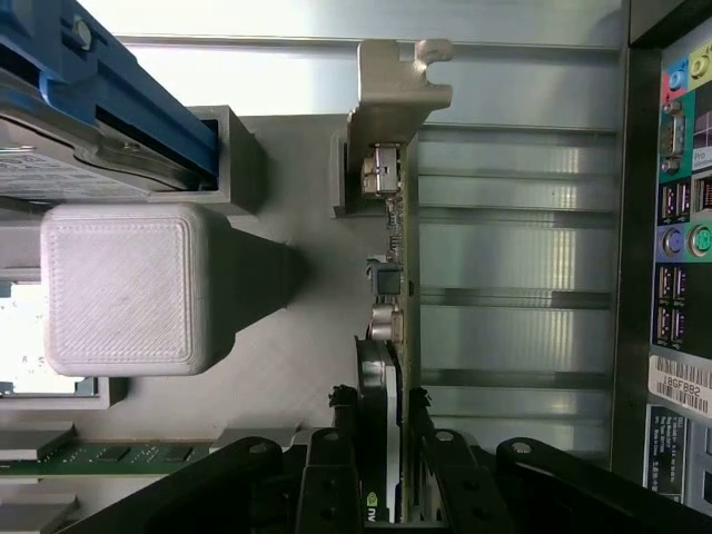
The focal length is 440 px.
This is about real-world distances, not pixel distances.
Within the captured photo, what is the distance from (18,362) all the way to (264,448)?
0.532 ft

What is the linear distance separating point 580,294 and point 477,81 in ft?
0.377

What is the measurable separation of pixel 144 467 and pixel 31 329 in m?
0.080

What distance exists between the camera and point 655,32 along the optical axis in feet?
0.599

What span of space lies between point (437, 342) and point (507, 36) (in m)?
0.153

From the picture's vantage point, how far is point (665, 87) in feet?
0.623

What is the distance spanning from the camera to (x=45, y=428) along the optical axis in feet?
0.684

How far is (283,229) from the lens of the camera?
0.690ft

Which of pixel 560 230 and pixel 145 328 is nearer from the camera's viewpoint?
pixel 145 328

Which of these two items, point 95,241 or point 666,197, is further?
point 666,197

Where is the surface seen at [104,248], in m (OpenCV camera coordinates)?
(-0.040, -0.004, 0.069)

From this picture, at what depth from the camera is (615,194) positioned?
0.204m

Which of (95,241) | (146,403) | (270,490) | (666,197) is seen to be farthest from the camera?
(146,403)

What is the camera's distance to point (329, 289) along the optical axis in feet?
0.692

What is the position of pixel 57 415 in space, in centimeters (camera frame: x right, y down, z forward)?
(-14.4, 6.9, 21.0)

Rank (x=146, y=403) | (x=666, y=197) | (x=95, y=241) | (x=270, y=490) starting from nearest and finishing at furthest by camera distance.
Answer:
(x=95, y=241) < (x=270, y=490) < (x=666, y=197) < (x=146, y=403)

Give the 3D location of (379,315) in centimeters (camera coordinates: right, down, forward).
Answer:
(0.9, 1.5, 15.0)

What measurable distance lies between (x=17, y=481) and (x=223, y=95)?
7.69 inches

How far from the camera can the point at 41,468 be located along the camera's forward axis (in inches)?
7.33

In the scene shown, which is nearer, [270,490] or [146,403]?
[270,490]

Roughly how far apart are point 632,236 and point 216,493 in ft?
0.648

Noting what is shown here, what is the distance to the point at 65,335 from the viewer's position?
0.228 feet

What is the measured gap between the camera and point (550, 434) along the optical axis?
215 millimetres
